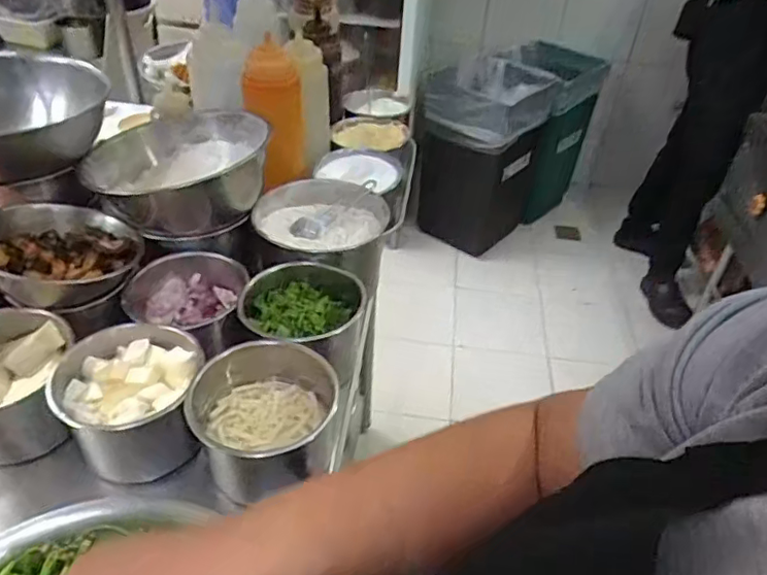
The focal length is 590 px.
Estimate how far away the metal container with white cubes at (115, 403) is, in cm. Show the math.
Endpoints: (124, 324), (124, 484)
Real span ~ 14.1 cm
Apparent span = 484 - 324 = 160 px
Depth = focal length * real span / apparent span = 590 * 14.1 / 160 = 52.0 cm
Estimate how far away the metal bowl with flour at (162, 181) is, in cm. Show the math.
Endpoints: (78, 178), (264, 163)
Real span ~ 20.9 cm
Apparent span = sqrt((264 - 78)**2 + (178 - 163)**2) = 187 px
Depth = focal length * real span / apparent span = 590 * 20.9 / 187 = 65.9 cm
